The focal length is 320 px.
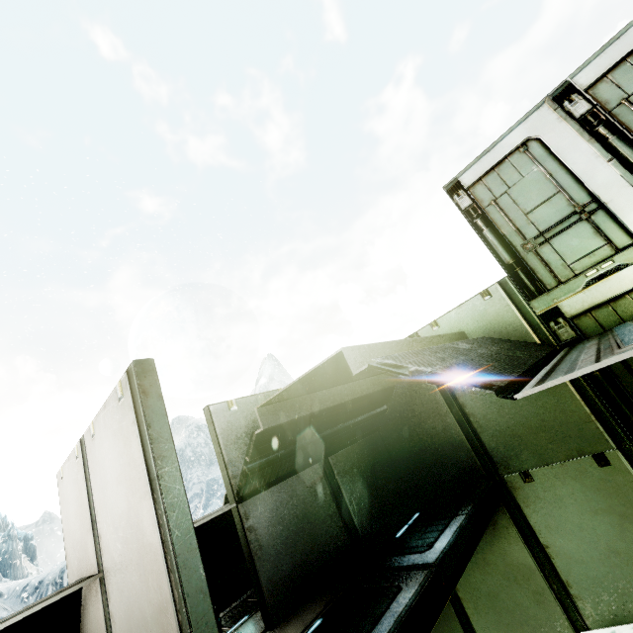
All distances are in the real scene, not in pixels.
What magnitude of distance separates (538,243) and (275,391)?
4738 mm

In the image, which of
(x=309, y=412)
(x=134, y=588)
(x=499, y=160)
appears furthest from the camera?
(x=499, y=160)

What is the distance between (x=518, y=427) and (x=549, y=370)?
3.04 metres

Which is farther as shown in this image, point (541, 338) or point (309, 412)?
point (541, 338)

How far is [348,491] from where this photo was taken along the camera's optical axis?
17.4ft

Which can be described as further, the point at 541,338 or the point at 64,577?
the point at 64,577

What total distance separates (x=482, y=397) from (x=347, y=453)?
2.51m

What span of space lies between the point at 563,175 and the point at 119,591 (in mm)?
7044

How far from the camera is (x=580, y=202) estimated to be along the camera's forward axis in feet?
14.6

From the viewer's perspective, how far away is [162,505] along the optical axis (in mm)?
2055

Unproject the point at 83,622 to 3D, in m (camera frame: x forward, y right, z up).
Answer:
(3.48, -2.56, -3.37)

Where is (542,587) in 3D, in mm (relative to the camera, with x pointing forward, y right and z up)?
(4738, 3383, -4065)

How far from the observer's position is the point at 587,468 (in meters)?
4.38

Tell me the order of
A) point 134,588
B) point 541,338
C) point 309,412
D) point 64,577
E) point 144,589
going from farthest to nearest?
1. point 64,577
2. point 541,338
3. point 309,412
4. point 134,588
5. point 144,589

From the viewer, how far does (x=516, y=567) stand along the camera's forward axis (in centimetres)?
496

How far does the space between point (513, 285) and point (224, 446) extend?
4952 mm

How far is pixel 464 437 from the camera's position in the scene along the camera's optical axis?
5.46 metres

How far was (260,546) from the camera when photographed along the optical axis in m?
3.97

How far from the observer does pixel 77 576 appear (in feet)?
12.0

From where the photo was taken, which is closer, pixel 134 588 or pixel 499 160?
pixel 134 588

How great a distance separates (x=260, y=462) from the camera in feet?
13.3

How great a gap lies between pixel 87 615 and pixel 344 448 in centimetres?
386

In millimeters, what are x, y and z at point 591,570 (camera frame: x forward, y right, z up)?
(4359, 3794, -3494)
